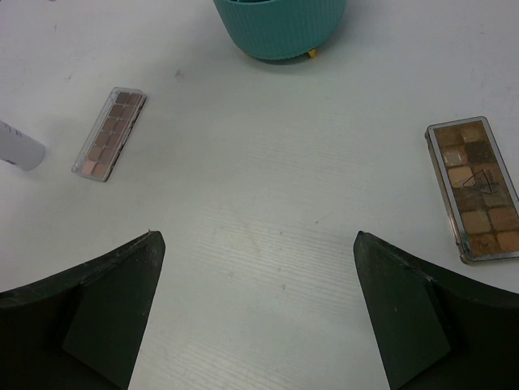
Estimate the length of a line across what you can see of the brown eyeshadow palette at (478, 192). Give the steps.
Actual size: about 12.9 cm
Opposite edges: (458, 120), (498, 259)
Size in the image = sqrt((498 - 458)^2 + (259 - 120)^2) = 145 px
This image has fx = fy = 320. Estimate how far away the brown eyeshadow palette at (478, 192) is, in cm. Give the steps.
Depth = focal length * actual size / size in the image = 320 * 12.9 / 145 = 28.5 cm
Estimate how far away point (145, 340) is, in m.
0.309
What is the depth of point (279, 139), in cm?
35.0
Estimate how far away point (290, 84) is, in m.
0.372
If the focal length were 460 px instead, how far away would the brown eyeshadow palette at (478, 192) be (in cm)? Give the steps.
Depth = focal length * actual size / size in the image = 460 * 12.9 / 145 = 40.9 cm
